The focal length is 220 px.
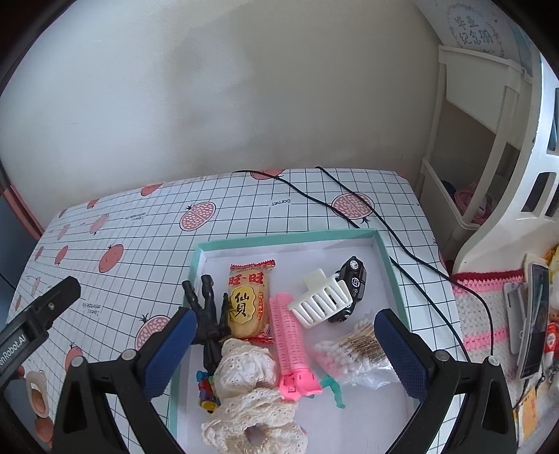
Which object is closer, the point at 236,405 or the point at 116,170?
the point at 236,405

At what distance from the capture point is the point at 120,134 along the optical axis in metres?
0.398

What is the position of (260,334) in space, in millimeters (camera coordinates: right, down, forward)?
(-22, 83, 192)

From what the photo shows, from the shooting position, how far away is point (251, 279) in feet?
0.739

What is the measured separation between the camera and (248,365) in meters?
0.143

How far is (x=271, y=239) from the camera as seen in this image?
26.3 centimetres

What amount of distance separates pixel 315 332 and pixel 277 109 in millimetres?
405

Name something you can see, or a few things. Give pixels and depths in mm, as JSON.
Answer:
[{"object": "pink hair roller", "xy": [288, 335], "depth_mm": 180}, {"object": "yellow rice-cracker packet", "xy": [250, 300], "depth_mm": 209}, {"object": "small multicoloured toy", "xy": [206, 390], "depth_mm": 146}, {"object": "black toy car", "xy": [351, 285], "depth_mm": 204}, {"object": "teal-rimmed box", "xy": [384, 258], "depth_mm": 229}]

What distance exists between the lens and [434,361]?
57mm

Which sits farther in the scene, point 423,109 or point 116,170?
point 116,170

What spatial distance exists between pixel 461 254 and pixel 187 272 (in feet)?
1.220

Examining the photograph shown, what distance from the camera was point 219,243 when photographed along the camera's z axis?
265 millimetres

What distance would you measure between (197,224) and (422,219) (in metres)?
0.364

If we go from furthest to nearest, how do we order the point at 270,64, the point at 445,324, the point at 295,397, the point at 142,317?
1. the point at 270,64
2. the point at 142,317
3. the point at 445,324
4. the point at 295,397

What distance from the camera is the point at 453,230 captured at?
0.954 feet

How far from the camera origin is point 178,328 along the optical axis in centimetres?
8.6

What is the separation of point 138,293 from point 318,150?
0.443m

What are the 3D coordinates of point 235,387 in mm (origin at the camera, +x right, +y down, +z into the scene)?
(-36, 104, 131)
